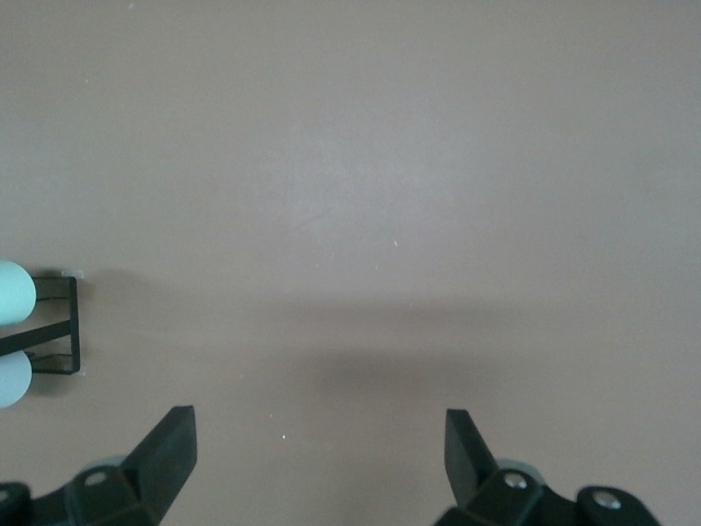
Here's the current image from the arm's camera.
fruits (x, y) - Can't see any fruits
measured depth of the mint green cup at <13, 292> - 47 cm
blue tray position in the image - Can't see any blue tray
